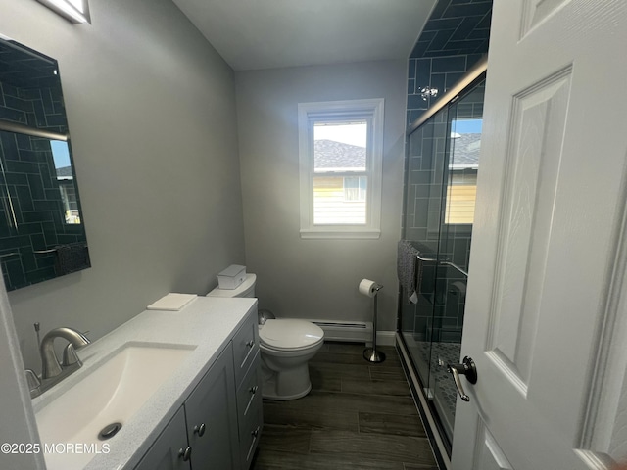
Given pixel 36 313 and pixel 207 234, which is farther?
pixel 207 234

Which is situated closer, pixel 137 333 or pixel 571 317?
pixel 571 317

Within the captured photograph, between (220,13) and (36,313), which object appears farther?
(220,13)

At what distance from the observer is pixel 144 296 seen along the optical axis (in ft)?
4.24

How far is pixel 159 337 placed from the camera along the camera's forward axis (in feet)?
3.50

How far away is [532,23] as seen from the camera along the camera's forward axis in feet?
1.73

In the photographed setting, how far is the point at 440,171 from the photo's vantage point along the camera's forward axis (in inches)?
71.1

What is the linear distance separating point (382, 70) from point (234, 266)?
6.49 ft

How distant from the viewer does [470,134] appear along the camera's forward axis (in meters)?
1.54

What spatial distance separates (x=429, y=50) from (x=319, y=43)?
0.82 metres

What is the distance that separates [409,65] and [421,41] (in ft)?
0.80

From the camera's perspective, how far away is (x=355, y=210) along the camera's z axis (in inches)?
94.8

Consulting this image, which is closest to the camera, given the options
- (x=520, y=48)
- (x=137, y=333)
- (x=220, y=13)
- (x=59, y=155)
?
(x=520, y=48)

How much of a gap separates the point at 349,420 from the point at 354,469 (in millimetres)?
297

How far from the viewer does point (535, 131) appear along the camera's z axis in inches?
20.4

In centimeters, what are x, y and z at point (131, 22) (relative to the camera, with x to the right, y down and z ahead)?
(-84, -99, 121)

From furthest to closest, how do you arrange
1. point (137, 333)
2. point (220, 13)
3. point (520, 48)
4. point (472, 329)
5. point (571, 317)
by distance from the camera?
point (220, 13), point (137, 333), point (472, 329), point (520, 48), point (571, 317)

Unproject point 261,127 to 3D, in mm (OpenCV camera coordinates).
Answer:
(-467, -955, 2318)

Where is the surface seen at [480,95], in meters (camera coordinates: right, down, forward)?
(0.84, -0.71, 1.32)

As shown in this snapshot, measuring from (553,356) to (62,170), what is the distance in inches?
57.1

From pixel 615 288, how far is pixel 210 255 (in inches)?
75.5

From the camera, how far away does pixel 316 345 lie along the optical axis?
181 centimetres

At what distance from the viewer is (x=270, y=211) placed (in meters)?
2.44
